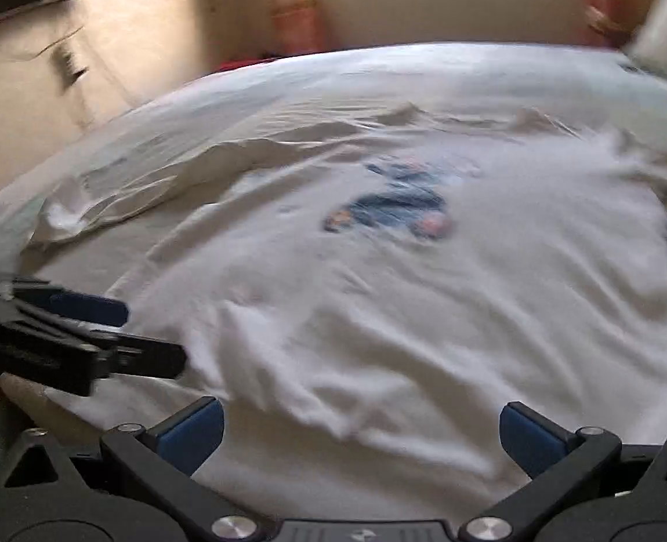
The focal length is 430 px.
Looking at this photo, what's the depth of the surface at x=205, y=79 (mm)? 1558 millimetres
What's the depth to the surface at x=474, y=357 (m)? 0.200 metres
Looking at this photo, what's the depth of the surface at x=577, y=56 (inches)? 37.0 inches
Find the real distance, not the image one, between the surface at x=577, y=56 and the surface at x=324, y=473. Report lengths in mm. 1220 millimetres
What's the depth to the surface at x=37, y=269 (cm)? 42.1 centimetres
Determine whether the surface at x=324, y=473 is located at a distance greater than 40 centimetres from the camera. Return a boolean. false
